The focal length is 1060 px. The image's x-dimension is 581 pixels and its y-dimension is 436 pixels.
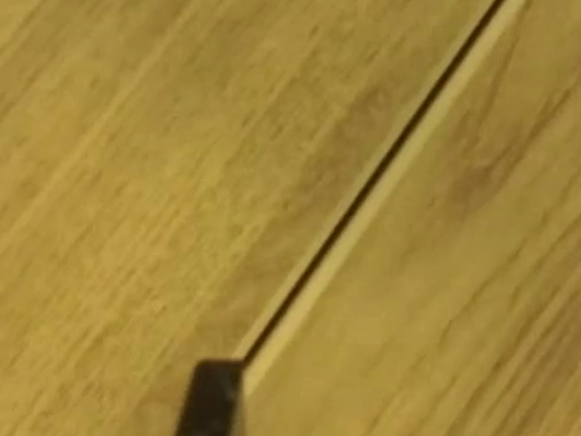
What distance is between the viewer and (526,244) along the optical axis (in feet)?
0.837

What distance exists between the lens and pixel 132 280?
21.8cm

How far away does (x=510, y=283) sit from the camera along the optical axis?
252mm

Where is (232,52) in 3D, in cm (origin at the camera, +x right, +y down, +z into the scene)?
(-1.2, -3.5, 23.1)

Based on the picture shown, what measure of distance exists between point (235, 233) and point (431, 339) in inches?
2.08

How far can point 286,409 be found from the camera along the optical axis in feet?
0.749

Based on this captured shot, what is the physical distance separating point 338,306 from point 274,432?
0.102ft

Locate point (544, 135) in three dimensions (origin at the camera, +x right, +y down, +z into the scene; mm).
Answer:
(62, -20, 260)

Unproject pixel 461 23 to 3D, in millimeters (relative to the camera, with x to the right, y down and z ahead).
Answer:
(41, -46, 254)

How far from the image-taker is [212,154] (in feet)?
0.746

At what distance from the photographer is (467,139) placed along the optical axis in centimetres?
25.1

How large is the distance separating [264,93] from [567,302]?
0.091 meters

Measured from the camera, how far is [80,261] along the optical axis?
21.5cm

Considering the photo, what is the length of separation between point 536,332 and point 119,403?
10.2cm

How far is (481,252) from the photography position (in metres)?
0.250

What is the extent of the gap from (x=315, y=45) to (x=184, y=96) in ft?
0.108

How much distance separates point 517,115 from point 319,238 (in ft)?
0.200

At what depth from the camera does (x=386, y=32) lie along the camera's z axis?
24.6 cm
